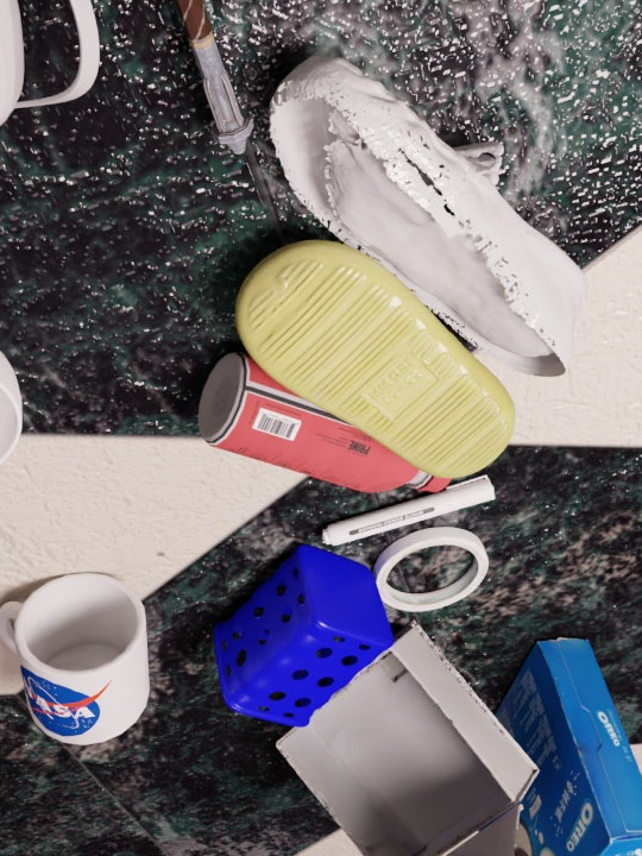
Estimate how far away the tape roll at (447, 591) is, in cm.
87.6
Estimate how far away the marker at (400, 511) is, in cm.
81.7
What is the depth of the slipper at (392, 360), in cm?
65.7
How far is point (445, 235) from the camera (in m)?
0.566
